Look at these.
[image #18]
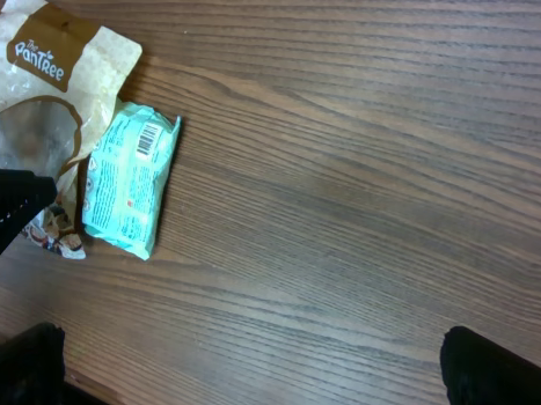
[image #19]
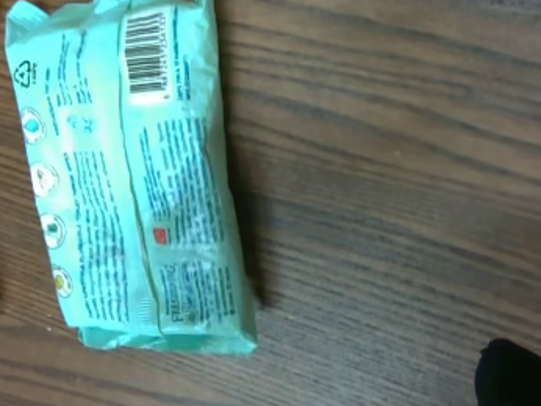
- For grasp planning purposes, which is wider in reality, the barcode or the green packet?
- the green packet
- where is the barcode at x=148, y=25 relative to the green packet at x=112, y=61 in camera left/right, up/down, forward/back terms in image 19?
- 0.012 meters to the right, then 0.010 meters up, then 0.003 meters back
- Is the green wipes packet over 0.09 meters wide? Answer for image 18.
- no
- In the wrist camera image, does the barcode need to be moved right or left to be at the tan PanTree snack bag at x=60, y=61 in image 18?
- left
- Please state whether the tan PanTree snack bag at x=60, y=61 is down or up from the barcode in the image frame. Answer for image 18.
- up
